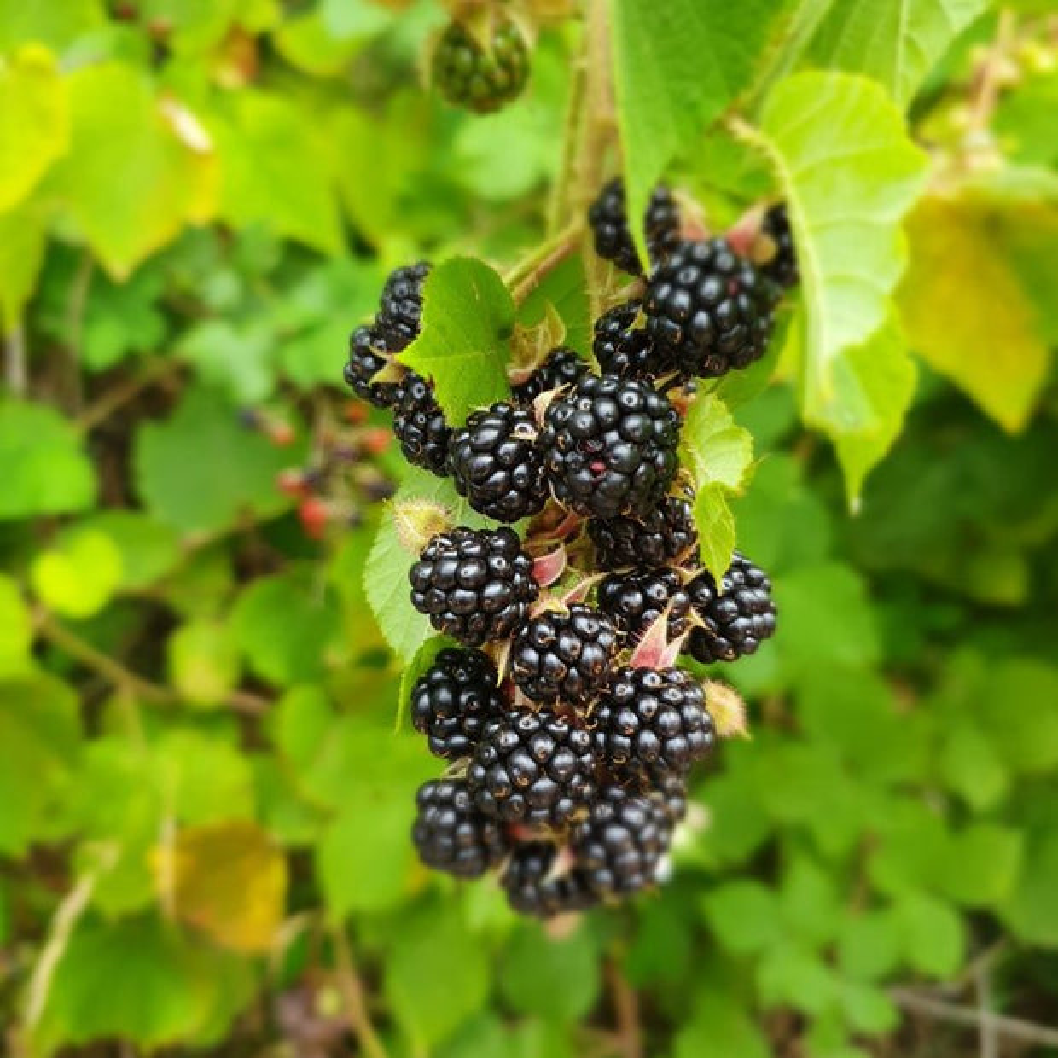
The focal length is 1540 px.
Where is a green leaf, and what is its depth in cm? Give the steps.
Location: (843, 243)
Opposite edges: (833, 75), (860, 475)
Size in pixels = sqrt((860 - 833)**2 + (475 - 75)**2) = 401 px
Real size ~ 5.4 cm
Distance from the camera = focal length * real size / size in pixels = 1540 * 5.4 / 401 = 20.7 cm
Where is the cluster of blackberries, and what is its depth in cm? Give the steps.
Location: (592, 615)
Opposite edges: (536, 912), (618, 190)
Size in pixels = sqrt((618 - 536)**2 + (912 - 190)**2) = 727 px
Real size ~ 9.5 cm
Distance from the camera = focal length * real size / size in pixels = 1540 * 9.5 / 727 = 20.1 cm
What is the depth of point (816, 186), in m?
0.21
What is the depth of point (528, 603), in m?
0.20
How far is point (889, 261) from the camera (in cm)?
19.8
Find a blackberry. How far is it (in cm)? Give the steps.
Location: (610, 446)
Opposite edges: (598, 516), (623, 379)
Size in pixels = sqrt((623 - 598)**2 + (516 - 379)**2) = 139 px
Real size ~ 1.7 cm
Distance from the camera = focal length * real size / size in pixels = 1540 * 1.7 / 139 = 18.8 cm
